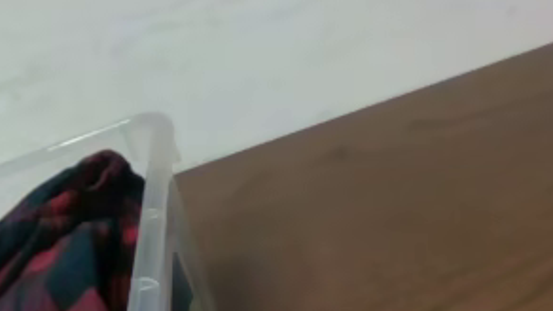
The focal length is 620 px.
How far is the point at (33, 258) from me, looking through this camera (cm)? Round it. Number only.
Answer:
27
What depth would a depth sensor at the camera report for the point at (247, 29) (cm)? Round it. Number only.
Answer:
58
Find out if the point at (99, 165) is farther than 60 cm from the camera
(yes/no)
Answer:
No
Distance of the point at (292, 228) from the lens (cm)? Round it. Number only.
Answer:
47
